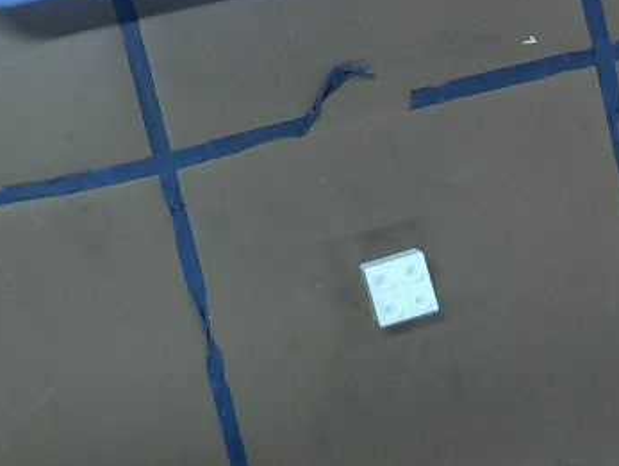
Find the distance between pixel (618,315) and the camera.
46.6 cm
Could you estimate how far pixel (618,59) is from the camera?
45.6 cm
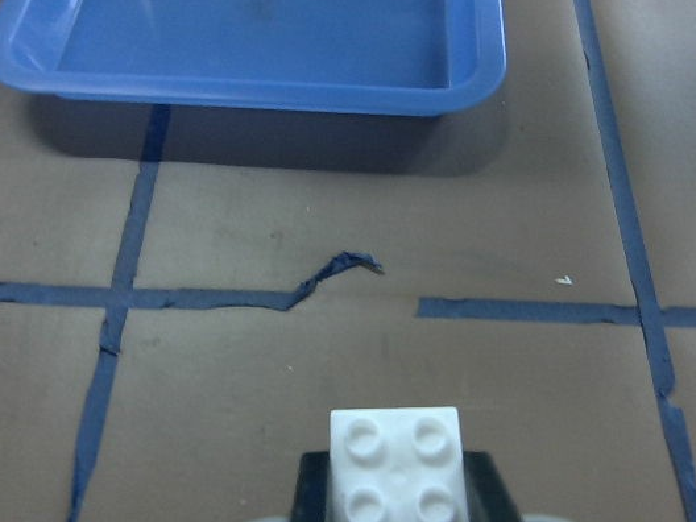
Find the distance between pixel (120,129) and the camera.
32.3 cm
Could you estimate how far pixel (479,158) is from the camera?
31.7 cm
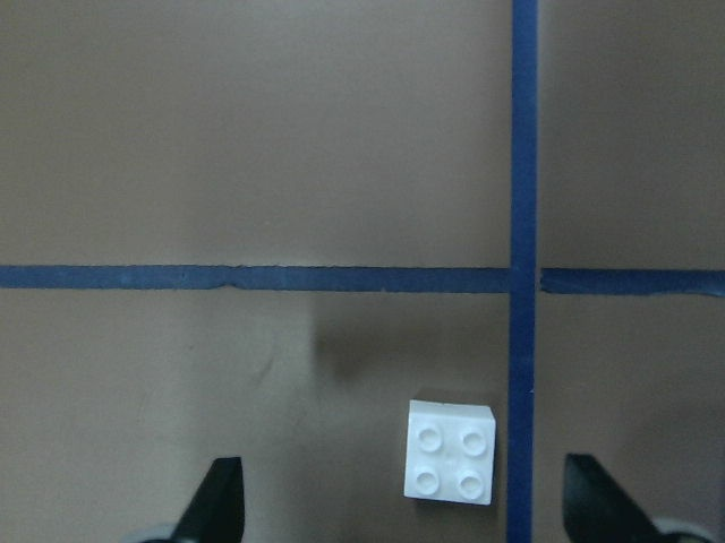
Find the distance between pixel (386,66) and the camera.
21.3 cm
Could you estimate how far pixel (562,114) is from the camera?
20.6 cm
